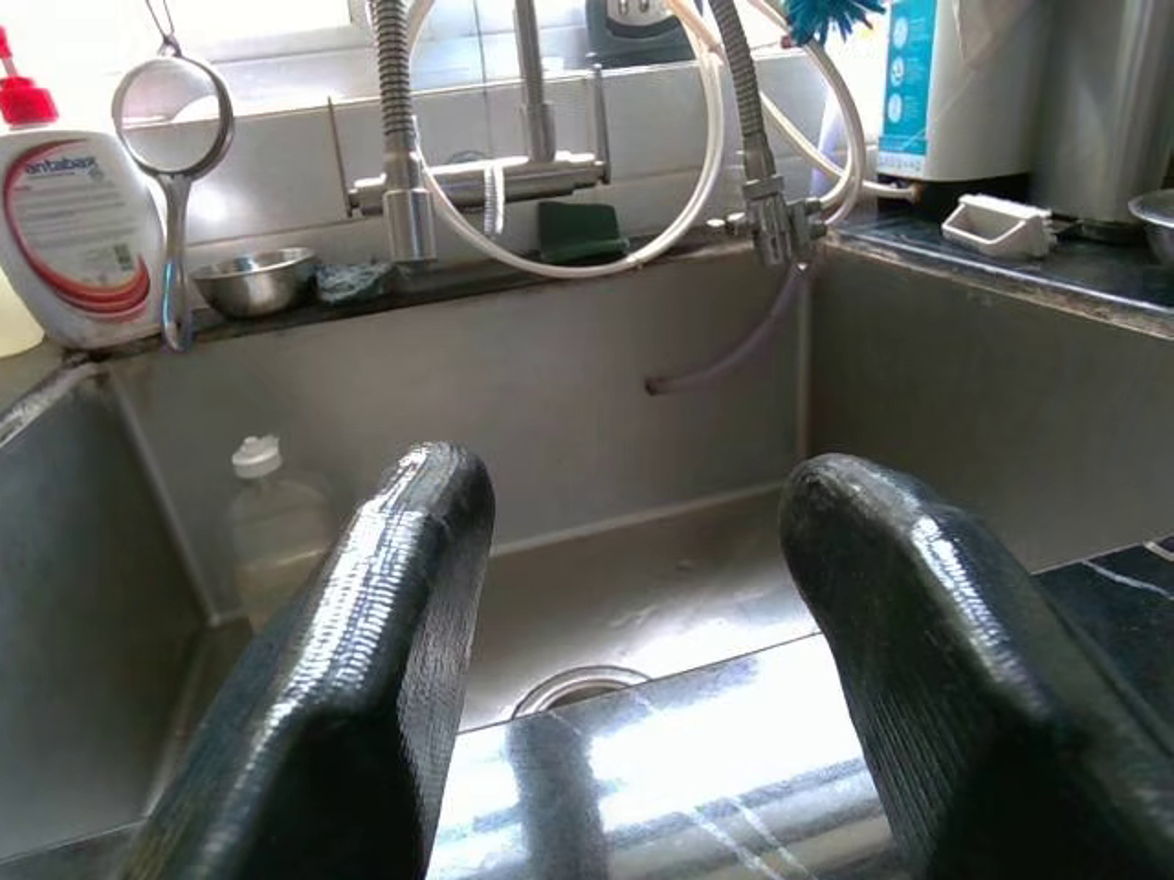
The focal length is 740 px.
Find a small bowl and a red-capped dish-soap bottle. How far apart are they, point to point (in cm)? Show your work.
Small bowl: at (254, 285), depth ≈ 49.8 cm
Red-capped dish-soap bottle: at (79, 230), depth ≈ 46.1 cm
Gap in the image plane ≈ 9.8 cm
Depth gap = 49.8 − 46.1 = 3.7 cm
Distance = √(gap in the image plane² + depth gap²) = √(9.8² + 3.7²) = 10.5 cm
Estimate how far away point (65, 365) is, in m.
0.462
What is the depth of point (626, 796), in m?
0.129
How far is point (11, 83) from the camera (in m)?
0.441
